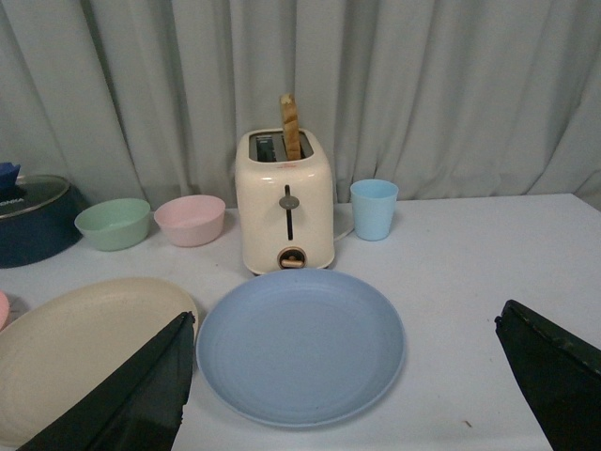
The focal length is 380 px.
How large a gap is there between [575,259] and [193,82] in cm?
65.8

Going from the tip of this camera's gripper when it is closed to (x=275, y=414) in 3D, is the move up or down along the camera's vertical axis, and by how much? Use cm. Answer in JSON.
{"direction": "down", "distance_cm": 15.0}

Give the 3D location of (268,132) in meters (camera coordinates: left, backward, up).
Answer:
(0.054, -0.621, 0.161)

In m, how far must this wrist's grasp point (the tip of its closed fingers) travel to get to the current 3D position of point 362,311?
0.375

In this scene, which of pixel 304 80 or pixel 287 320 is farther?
pixel 304 80

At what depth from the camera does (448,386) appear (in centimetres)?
37.6

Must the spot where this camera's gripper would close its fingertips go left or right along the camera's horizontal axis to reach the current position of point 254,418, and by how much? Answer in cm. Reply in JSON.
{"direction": "left", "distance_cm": 4.9}

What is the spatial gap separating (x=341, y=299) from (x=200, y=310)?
0.605ft

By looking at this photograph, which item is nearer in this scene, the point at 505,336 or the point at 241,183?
the point at 505,336

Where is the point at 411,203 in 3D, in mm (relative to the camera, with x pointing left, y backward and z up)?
(-224, -754, 54)

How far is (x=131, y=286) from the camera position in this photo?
0.513 metres

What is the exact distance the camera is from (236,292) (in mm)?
472

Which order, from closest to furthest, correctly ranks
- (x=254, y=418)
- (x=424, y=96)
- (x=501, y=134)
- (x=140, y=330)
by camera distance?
(x=254, y=418) → (x=140, y=330) → (x=424, y=96) → (x=501, y=134)

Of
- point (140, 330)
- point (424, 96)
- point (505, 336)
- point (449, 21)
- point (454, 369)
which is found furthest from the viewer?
point (424, 96)

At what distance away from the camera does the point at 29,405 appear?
0.365 metres

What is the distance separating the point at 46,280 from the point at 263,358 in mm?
378

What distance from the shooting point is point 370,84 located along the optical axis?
23.54 inches

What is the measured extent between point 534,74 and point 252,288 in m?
0.587

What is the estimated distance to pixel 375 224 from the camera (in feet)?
2.008

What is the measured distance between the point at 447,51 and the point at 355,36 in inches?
5.92

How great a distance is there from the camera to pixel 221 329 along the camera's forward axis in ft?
1.420

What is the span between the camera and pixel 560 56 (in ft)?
2.014

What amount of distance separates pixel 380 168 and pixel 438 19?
9.97 inches

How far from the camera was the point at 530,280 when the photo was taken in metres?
0.530

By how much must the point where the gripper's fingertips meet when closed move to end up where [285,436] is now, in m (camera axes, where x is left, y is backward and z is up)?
(0.022, -0.234, -0.163)

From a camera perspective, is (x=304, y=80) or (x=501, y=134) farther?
(x=501, y=134)

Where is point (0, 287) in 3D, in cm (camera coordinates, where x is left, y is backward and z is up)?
(44.2, -54.5, -8.4)
